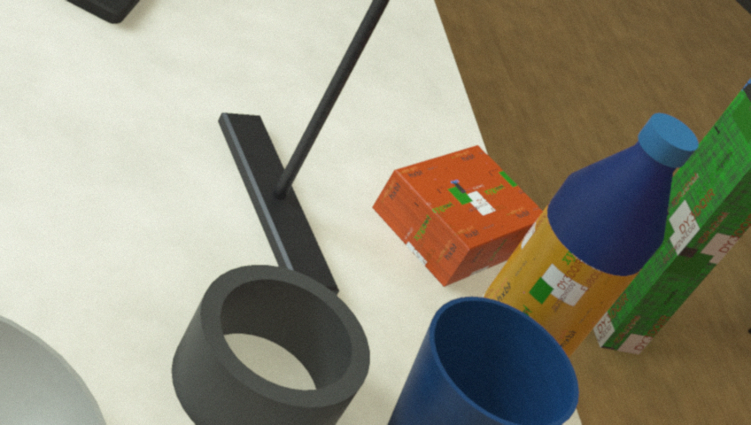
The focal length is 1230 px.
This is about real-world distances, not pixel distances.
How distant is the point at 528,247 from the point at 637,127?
90.26 inches

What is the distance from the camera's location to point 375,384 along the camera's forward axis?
0.73m

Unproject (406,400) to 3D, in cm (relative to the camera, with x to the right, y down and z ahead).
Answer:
(1.7, 10.3, 67.1)

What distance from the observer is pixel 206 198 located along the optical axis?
2.575 ft

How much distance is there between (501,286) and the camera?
74.2 centimetres

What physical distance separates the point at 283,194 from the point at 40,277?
176 millimetres

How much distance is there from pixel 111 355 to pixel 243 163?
0.19 metres

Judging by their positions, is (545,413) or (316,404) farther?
(545,413)

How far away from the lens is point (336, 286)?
759 mm

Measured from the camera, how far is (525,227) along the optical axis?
0.85m

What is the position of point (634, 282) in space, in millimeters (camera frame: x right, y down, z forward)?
(464, 125, 2206)

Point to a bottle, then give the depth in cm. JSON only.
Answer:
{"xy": [595, 235], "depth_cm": 68.3}

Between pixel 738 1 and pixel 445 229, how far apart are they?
324.1cm

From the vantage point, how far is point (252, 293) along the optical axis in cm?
68.8

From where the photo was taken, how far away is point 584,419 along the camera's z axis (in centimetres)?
210.8

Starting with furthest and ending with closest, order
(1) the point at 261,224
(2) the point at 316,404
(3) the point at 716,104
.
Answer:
(3) the point at 716,104 → (1) the point at 261,224 → (2) the point at 316,404

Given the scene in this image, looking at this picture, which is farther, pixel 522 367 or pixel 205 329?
pixel 522 367

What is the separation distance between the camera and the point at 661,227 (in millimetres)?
693
